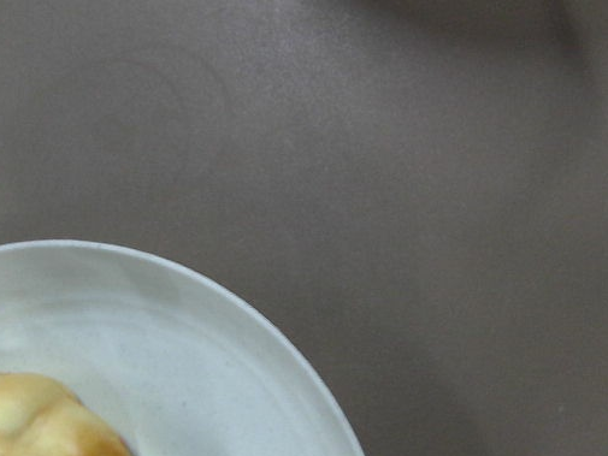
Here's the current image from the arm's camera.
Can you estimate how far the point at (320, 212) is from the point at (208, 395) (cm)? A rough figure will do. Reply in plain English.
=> I'd say 7 cm.
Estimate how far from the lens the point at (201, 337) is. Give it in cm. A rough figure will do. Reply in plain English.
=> 18 cm.
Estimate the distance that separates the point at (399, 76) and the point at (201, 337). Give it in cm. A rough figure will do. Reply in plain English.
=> It comes to 11 cm.
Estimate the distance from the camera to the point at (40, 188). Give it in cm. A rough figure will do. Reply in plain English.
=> 19 cm.
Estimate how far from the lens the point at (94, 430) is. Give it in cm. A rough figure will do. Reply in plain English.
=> I'd say 17 cm.
